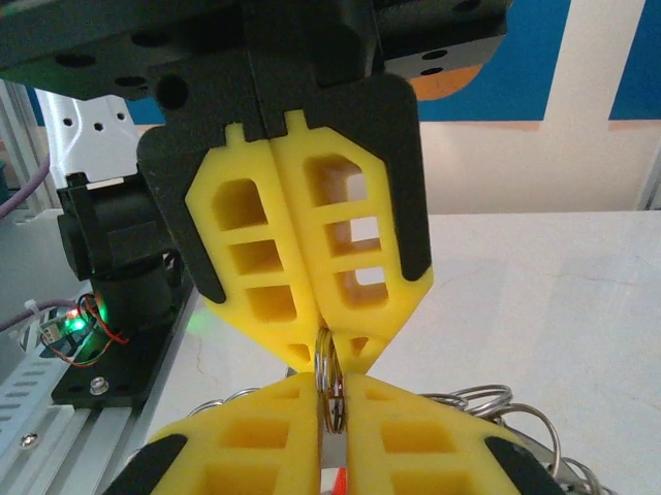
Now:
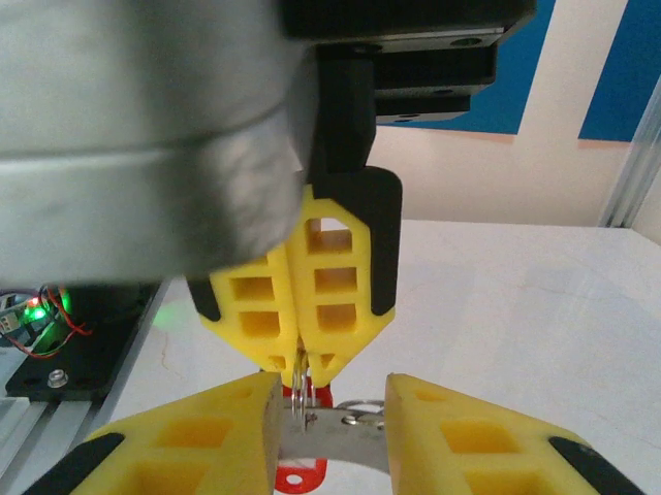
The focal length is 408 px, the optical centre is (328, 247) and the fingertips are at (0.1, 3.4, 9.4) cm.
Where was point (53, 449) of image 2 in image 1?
[98, 454]
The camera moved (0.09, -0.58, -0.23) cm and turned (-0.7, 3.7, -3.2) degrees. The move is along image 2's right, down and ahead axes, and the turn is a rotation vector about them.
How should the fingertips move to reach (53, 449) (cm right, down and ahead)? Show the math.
Same point in image 1: (98, 454)
Lens distortion: small
Corrected for the turn = (98, 454) rotated by (0.7, -3.7, 3.2) degrees = (52, 442)
Shift in y = 442 - 449 = -7 px, too small to triangulate
Estimated depth ≈ 26.0 cm
Right of the camera ≈ -17.8 cm
Down from the camera ≈ 13.1 cm
Offset = (right, down, depth) - fingertips = (-17.8, 13.1, 26.0) - (0.1, 3.4, 9.4) = (-17.9, 9.7, 16.6) cm
Between the fingers? no
